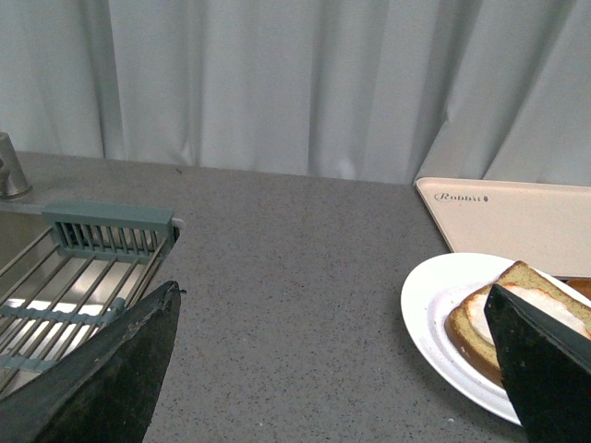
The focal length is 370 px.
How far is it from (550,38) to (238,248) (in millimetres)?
562

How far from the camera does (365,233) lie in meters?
0.560

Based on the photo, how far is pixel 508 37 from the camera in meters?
0.555

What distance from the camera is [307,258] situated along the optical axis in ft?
1.630

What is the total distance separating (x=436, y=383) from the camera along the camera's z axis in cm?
34.7

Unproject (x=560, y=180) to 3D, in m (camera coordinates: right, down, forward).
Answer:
(0.502, -0.088, 0.690)

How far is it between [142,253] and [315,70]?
0.395 metres

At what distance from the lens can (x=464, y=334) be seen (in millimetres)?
373

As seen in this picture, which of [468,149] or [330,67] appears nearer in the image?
[330,67]

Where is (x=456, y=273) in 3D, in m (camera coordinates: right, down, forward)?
(0.197, 0.057, 0.449)

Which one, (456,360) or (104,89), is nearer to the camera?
(456,360)

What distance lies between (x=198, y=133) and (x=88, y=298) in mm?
347

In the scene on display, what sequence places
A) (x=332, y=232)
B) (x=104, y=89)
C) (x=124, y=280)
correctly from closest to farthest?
(x=124, y=280), (x=332, y=232), (x=104, y=89)

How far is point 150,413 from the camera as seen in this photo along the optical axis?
8.5 cm

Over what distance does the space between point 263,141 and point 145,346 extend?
2.024 ft

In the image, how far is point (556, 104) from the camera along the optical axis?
1.975 ft

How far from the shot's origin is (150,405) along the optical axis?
85mm

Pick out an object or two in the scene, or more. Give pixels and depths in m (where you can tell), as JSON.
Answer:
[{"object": "plate", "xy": [435, 305], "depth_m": 0.414}, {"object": "teal-edged wire rack", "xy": [87, 268]}]
